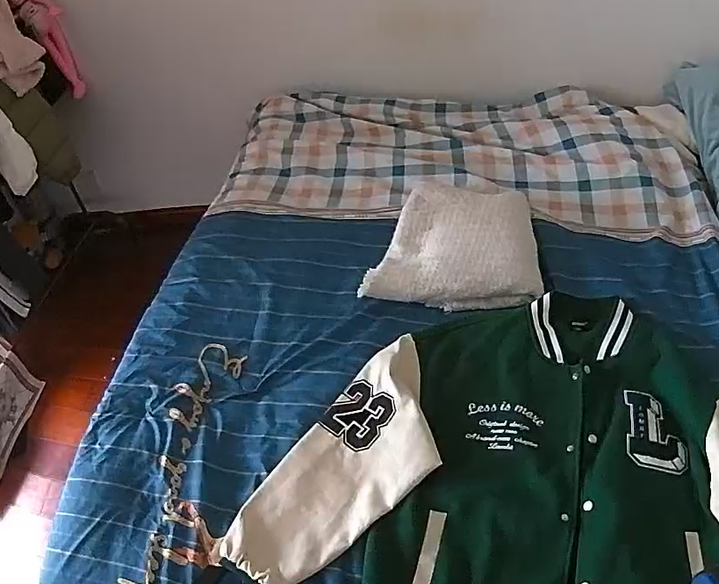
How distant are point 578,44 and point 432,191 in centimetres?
57.2

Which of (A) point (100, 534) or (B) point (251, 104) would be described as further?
(B) point (251, 104)

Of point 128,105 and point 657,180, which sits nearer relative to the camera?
point 657,180

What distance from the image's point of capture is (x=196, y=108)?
5.062 feet

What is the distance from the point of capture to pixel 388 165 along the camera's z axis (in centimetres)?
114.9

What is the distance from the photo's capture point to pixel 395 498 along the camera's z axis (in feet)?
2.099

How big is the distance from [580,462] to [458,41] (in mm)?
1018

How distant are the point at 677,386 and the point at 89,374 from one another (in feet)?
5.163

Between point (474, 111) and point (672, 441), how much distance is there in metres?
0.904

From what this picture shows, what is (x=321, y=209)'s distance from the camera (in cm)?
109.6

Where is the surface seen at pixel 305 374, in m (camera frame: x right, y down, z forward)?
(-0.085, 0.125, 0.826)

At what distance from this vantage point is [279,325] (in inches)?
35.35

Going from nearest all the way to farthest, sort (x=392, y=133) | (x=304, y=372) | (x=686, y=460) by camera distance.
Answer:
(x=686, y=460) < (x=304, y=372) < (x=392, y=133)

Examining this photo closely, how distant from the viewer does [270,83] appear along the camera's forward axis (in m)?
1.430

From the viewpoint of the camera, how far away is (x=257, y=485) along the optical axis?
0.708 m

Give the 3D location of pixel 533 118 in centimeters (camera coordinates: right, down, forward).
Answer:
(38.0, -41.9, 116.8)

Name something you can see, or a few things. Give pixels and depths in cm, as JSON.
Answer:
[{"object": "blue striped bedspread", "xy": [304, 359], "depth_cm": 84.4}, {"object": "white folded cloth", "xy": [457, 249], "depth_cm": 87.7}, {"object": "bed", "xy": [128, 517], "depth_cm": 68.5}, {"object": "green varsity jacket", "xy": [532, 508], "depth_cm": 59.8}]

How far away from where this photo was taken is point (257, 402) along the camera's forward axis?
0.805m
